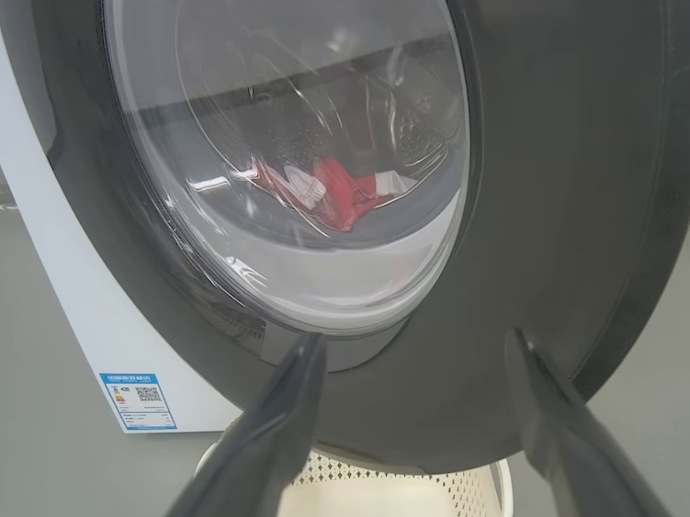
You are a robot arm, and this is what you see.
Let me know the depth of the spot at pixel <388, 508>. That's 55.6 cm.
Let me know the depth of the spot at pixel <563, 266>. That's 17.7 cm.
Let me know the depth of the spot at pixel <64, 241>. That's 50.8 cm.
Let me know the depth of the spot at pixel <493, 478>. That's 42.7 cm.
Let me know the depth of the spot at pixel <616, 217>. That's 15.6 cm.
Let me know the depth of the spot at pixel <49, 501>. That's 60.7 cm.
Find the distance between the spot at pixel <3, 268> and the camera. Depth: 114.3 cm.
